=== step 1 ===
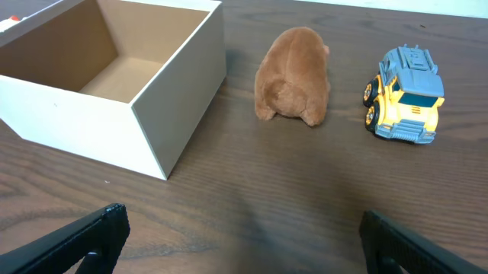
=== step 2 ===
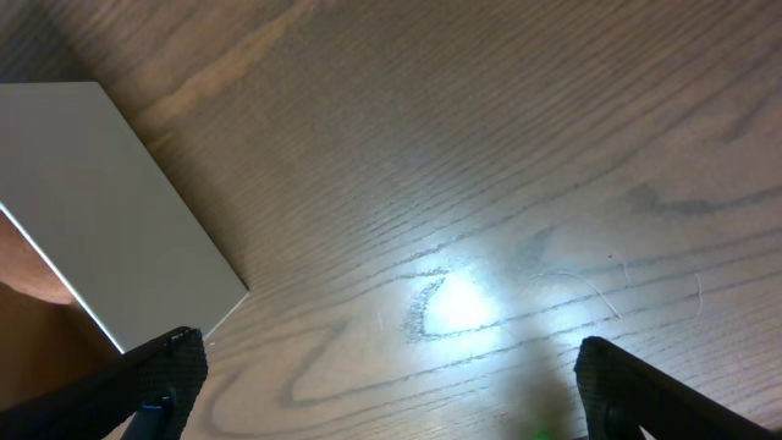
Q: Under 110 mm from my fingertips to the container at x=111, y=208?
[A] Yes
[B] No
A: B
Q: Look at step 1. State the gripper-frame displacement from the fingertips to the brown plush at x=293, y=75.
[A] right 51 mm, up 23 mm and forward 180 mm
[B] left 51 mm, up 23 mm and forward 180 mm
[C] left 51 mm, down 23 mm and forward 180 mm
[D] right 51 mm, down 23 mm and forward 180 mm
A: A
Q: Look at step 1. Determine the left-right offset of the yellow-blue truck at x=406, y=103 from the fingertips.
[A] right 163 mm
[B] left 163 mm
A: A
